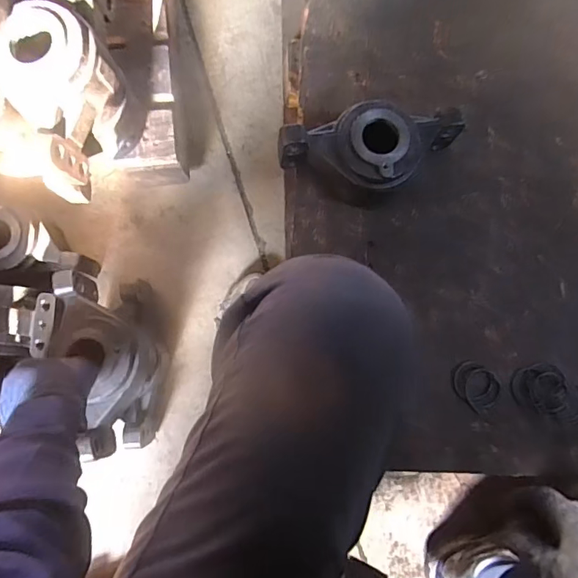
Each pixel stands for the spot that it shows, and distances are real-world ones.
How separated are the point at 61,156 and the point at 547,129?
653 millimetres

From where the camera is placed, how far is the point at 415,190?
0.66 meters

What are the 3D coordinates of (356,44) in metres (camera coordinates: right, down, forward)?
(0.097, -0.350, 0.681)

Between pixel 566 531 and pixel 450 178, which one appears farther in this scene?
pixel 450 178

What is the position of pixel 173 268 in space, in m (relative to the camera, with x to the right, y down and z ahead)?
(-0.183, -0.032, 0.750)

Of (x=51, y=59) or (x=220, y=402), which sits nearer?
(x=220, y=402)

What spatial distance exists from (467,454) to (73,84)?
2.078 feet

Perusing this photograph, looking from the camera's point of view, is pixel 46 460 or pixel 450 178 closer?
pixel 46 460

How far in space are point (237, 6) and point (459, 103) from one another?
41.7cm

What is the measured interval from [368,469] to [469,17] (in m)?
0.67

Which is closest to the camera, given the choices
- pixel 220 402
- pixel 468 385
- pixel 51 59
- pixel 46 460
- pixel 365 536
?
pixel 220 402

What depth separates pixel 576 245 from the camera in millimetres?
676

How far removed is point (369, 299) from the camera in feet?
0.90

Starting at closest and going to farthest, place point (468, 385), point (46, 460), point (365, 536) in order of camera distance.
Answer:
1. point (46, 460)
2. point (468, 385)
3. point (365, 536)

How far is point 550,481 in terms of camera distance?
0.63m

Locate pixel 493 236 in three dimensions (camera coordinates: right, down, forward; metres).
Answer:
(0.289, -0.075, 0.671)

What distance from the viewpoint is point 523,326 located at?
0.65 meters

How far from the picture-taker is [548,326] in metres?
0.66

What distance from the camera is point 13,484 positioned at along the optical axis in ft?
1.04

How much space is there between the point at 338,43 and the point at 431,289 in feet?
1.23

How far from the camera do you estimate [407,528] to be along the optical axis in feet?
2.38

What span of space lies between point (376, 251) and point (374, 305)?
0.38 m

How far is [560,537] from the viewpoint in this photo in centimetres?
38.9
